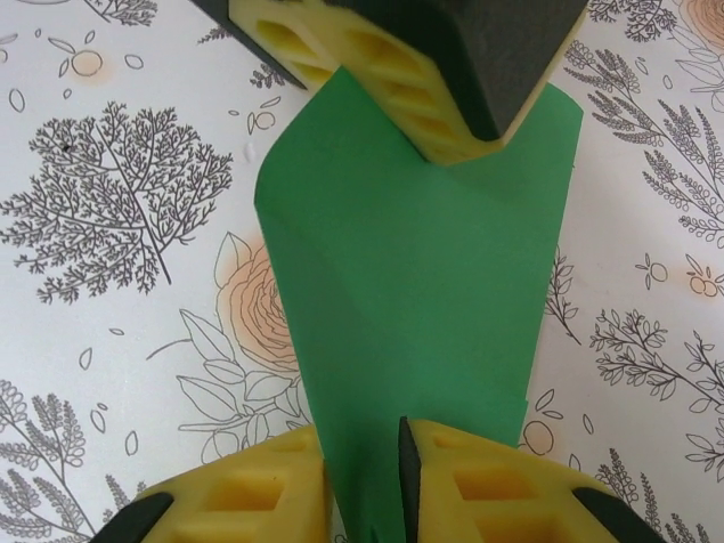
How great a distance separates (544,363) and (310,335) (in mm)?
71

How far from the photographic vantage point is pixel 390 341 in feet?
0.359

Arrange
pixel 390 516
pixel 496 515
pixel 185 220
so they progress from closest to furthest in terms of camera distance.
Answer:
pixel 496 515, pixel 390 516, pixel 185 220

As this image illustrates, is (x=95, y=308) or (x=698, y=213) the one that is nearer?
(x=95, y=308)

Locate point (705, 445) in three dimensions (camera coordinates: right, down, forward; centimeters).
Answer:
(9.6, 4.9, 12.3)

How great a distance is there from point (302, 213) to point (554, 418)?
0.288ft

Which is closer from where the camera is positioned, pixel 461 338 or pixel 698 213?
pixel 461 338

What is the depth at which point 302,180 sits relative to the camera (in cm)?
9.2

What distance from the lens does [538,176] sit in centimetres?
13.3

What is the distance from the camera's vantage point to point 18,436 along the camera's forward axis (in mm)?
109

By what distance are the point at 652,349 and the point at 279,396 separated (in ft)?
0.354

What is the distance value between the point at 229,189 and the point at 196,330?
41 mm

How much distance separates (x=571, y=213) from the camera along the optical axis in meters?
0.137

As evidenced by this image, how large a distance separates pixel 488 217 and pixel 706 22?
127 millimetres

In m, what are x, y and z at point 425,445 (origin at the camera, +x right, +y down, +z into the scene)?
(0.011, 0.030, 0.077)

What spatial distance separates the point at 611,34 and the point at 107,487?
0.211 m

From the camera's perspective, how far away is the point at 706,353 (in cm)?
13.0

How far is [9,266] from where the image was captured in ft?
0.391

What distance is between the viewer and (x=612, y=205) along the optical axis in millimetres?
139

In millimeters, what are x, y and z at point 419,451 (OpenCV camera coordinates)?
(10, 30, 75)

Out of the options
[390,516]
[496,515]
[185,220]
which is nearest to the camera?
[496,515]

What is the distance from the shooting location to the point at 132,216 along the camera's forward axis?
0.412ft

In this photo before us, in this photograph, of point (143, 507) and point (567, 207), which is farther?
point (567, 207)
